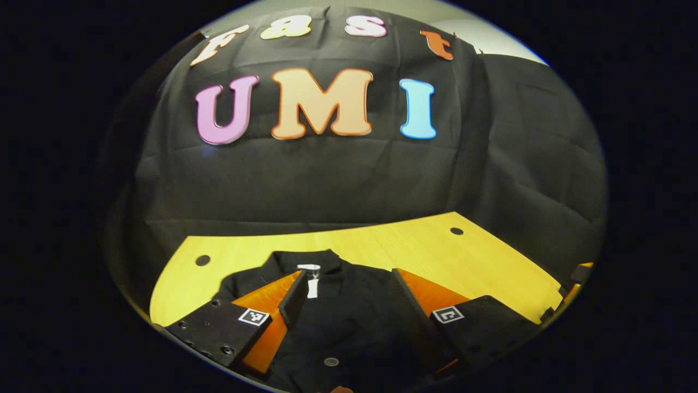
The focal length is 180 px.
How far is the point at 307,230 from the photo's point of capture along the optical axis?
0.64 metres

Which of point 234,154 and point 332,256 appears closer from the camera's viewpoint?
point 332,256

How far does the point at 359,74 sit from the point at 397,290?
0.65 meters

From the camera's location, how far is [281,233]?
24.75 inches

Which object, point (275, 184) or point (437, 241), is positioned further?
point (275, 184)

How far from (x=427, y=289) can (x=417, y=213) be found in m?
0.66

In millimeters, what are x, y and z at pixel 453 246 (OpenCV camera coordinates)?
(305, 161, 422)

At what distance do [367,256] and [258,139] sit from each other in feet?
1.75

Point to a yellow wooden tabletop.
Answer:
(491, 267)

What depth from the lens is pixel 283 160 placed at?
1.762 feet

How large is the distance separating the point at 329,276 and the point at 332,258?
64mm

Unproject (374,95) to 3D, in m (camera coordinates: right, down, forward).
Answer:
(0.085, -0.399, 0.485)

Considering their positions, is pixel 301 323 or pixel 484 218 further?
pixel 484 218

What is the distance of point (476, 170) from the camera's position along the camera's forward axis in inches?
23.24

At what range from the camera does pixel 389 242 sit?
46.6 cm

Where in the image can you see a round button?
(331,361)

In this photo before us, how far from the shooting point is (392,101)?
0.50 meters

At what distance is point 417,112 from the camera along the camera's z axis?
0.53 meters

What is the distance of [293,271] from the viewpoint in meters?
0.33
